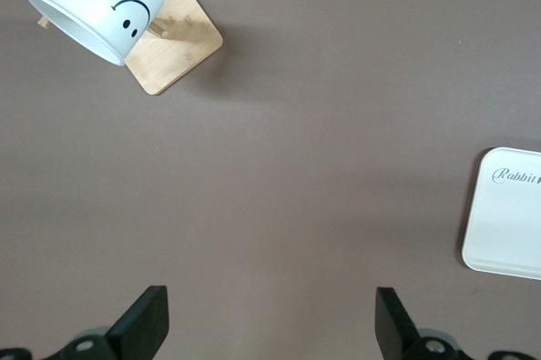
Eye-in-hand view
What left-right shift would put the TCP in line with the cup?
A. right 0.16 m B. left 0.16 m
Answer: B.
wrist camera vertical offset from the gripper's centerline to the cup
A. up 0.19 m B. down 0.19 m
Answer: A.
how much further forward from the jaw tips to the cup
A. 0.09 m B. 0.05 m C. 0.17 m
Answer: C.
